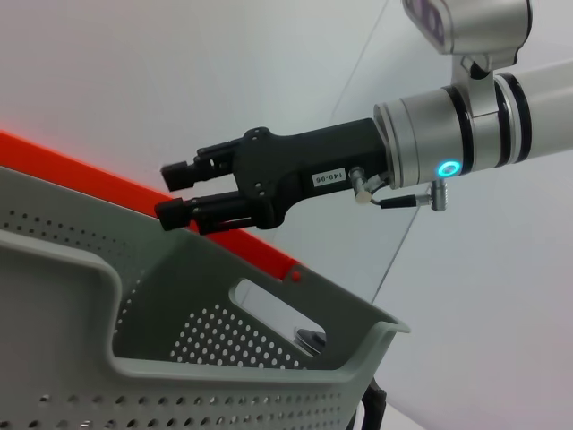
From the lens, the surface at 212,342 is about 19.6 inches away.
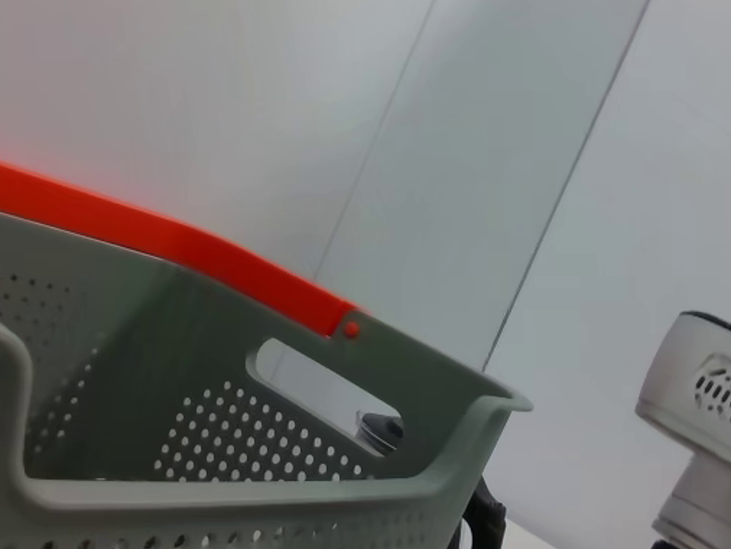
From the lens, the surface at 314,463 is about 18.6 inches away.
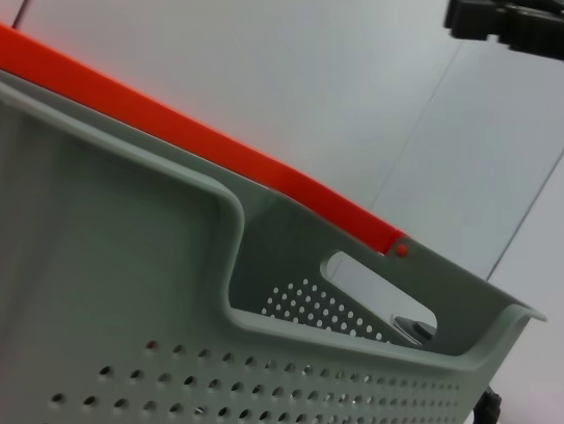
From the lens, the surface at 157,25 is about 16.6 inches away.
